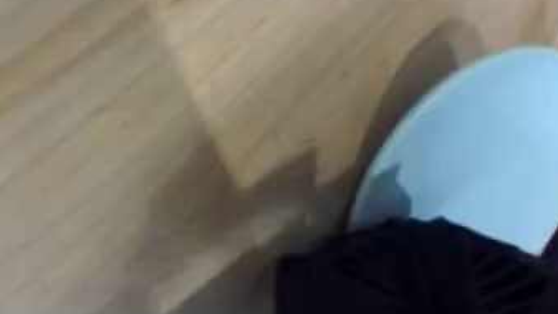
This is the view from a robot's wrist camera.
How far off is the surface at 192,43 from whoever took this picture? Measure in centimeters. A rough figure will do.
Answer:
12 cm
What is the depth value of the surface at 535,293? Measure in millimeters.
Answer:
154 mm
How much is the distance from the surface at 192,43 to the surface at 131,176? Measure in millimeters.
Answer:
28 mm
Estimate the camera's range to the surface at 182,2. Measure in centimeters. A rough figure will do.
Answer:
11 cm
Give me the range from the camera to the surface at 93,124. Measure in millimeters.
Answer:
103 mm
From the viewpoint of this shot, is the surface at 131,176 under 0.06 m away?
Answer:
no
